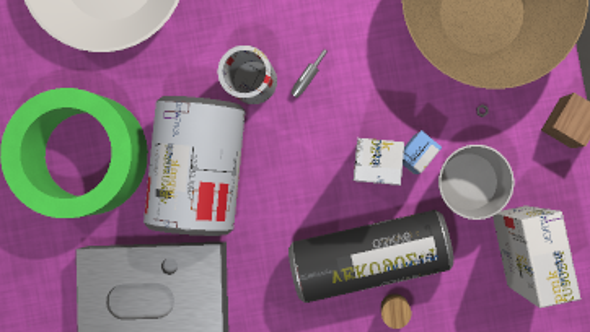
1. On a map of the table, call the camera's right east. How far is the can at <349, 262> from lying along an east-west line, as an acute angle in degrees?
13
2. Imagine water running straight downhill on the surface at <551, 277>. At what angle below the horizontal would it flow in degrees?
0
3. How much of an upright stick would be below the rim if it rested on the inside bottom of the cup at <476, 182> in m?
0.04
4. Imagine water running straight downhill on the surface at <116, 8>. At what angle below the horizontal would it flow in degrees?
0
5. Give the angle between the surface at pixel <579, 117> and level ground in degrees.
0
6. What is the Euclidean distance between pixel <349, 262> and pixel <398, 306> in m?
0.06
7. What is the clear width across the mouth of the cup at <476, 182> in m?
0.06
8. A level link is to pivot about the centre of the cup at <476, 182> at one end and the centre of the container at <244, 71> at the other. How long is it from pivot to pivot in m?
0.21
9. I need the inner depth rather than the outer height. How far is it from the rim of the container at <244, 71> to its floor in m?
0.05
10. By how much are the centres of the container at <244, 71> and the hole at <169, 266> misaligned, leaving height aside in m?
0.18
